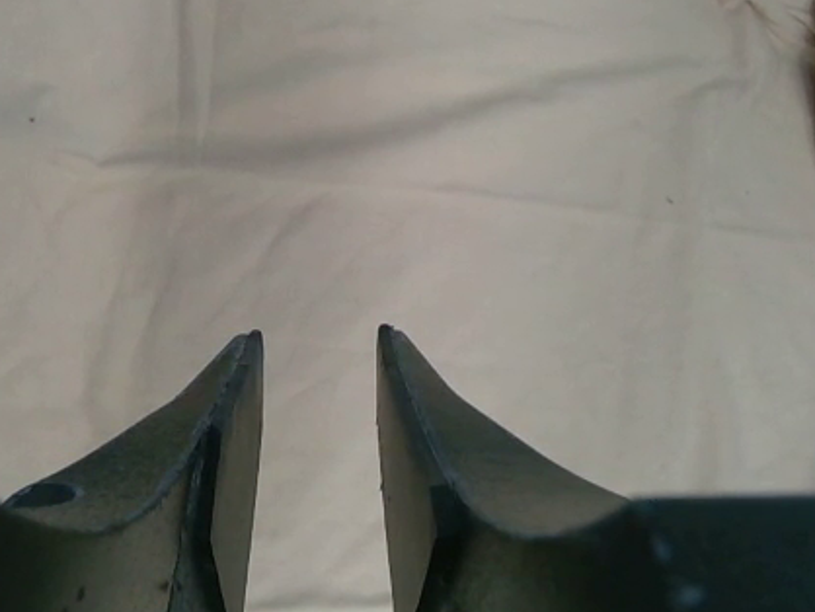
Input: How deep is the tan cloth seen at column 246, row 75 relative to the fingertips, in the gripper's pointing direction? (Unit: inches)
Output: About 7.4 in
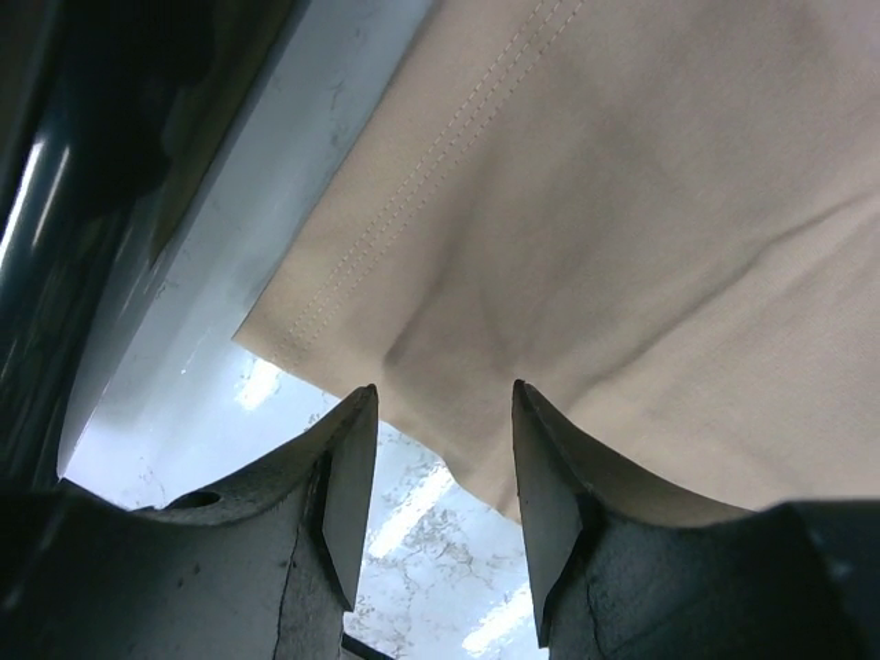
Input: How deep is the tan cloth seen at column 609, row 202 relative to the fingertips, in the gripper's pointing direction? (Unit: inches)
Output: About 1.1 in
